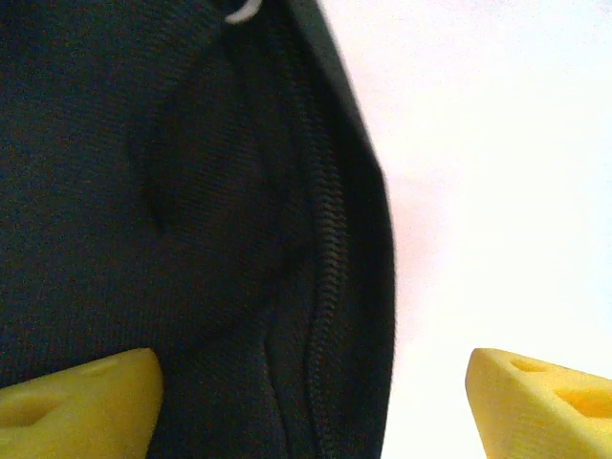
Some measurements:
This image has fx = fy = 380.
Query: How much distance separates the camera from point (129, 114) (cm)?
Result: 9.2
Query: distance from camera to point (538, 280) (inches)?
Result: 6.4
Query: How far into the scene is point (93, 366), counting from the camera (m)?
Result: 0.081
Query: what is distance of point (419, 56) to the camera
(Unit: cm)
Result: 13.4
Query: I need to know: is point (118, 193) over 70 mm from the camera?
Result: yep
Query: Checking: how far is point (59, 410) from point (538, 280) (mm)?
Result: 175
